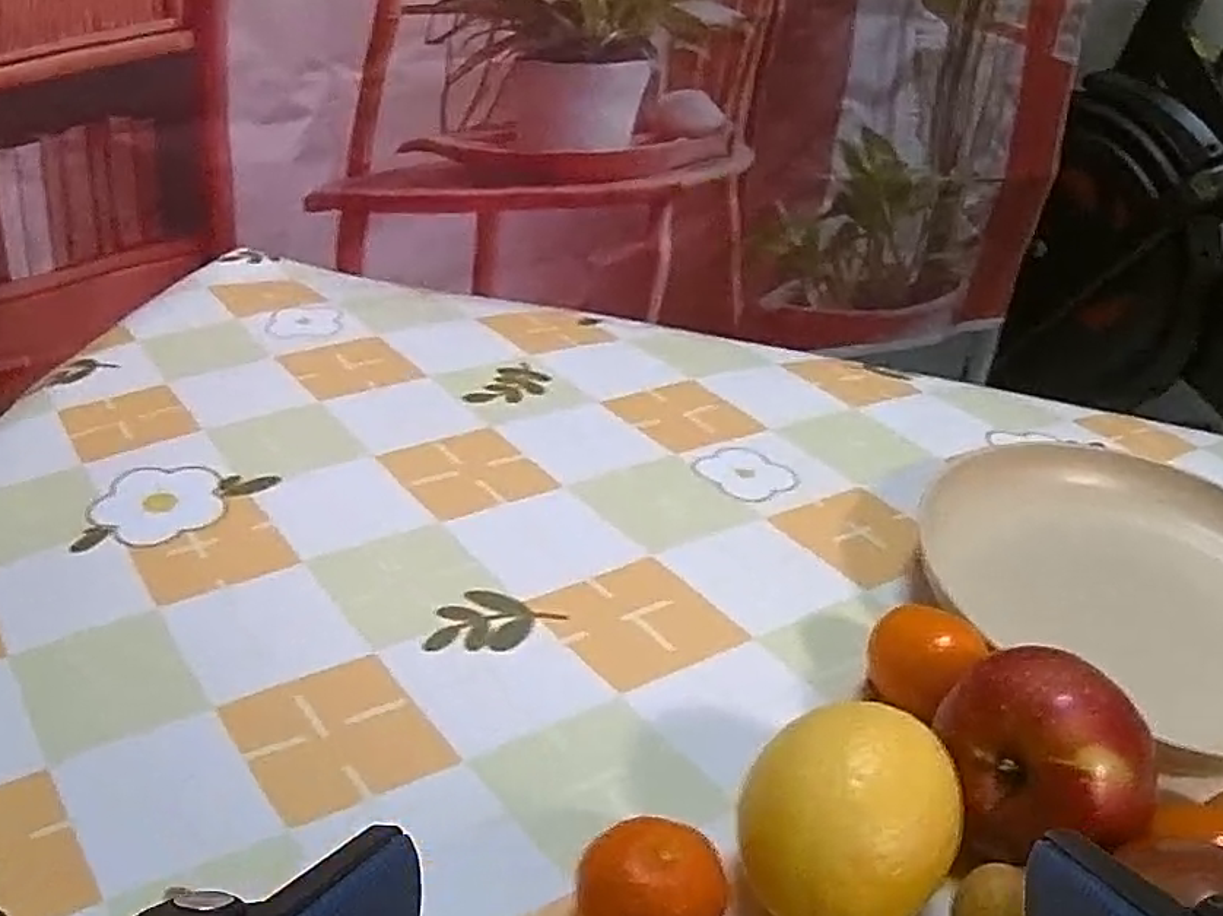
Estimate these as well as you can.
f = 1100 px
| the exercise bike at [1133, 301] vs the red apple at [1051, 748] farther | The exercise bike. |
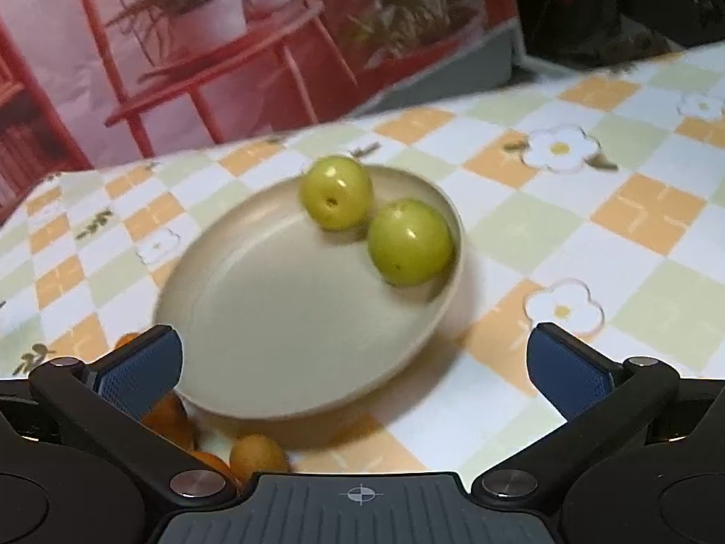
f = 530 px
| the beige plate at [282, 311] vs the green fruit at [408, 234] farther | The beige plate. |
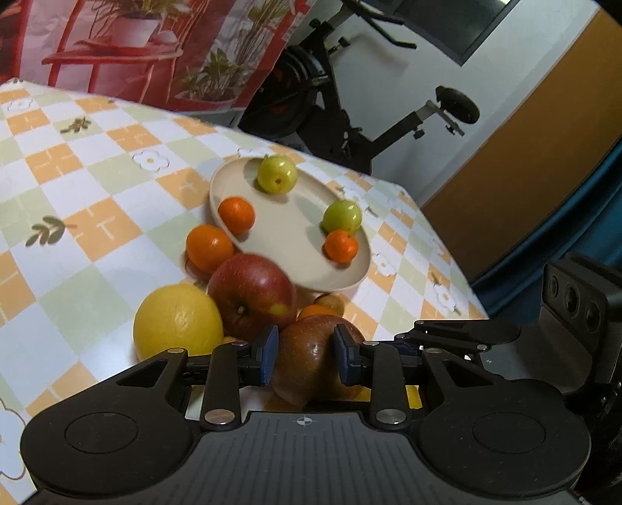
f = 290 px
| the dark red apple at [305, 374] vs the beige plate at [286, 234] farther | The beige plate. |
